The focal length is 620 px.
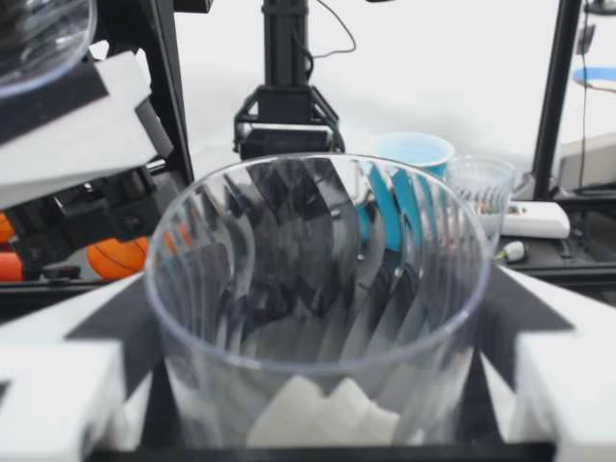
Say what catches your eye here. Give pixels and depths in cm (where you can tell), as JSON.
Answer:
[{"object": "ribbed glass", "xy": [318, 308]}, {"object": "clear cup", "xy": [481, 188]}, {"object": "orange ball", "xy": [120, 258], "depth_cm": 62.5}, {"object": "blue cup", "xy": [413, 159]}]

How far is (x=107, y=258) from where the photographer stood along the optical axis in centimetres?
62.2

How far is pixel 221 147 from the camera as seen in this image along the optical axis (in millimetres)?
896

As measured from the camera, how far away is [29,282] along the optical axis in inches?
24.32

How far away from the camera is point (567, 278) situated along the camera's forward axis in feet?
2.058

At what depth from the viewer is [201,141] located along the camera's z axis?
90.0 cm

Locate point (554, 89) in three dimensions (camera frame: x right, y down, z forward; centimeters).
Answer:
(26.6, -16.1, 71.8)

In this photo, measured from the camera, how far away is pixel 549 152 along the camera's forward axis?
2.466ft

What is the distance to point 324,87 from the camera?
2.907 feet

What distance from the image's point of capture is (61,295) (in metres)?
0.608
